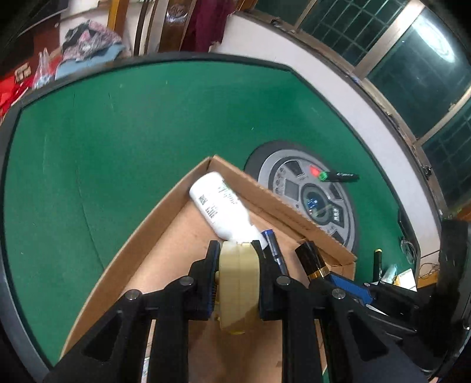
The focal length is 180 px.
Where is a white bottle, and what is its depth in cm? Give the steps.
Pixel: (220, 205)
Endpoints: (212, 227), (243, 205)
Size in the image = sqrt((243 - 212)^2 + (227 - 205)^2) = 38 px
True size ≈ 3.2 cm
Depth = focal length * true size / size in the image = 180 * 3.2 / 38 = 15.2 cm
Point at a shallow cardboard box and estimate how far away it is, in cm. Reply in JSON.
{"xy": [174, 237], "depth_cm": 15.3}
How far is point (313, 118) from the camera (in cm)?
38.3
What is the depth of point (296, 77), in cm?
52.8
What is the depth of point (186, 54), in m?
0.32
